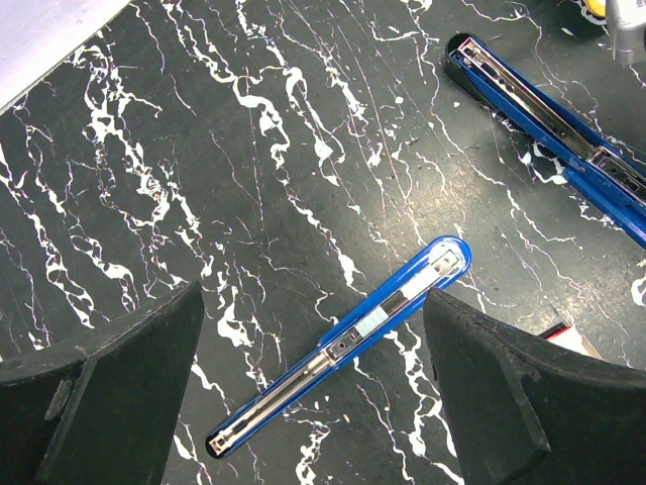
Seen from the camera, the surface at (x=606, y=312) lies at a depth of 309 millimetres.
The surface at (x=360, y=189) and the surface at (x=487, y=394) sit about 275 millimetres from each other.
Of the surface at (x=169, y=117) and the surface at (x=622, y=59), the camera is closer to the surface at (x=622, y=59).
Measured from the camera, the closer of the surface at (x=359, y=183) and the surface at (x=487, y=394) is the surface at (x=487, y=394).
The straight-line distance between the surface at (x=606, y=312) and the surface at (x=169, y=117) is 429 millimetres.
